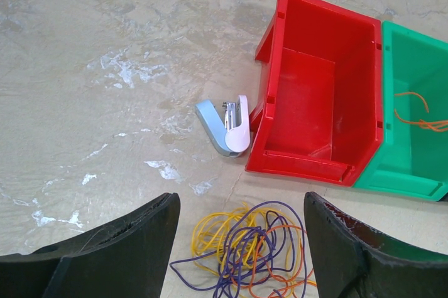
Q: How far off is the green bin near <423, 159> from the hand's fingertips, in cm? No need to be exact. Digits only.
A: 30
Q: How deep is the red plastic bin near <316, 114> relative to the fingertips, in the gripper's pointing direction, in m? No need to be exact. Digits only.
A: 0.18
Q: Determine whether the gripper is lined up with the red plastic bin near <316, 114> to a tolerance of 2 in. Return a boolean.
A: false
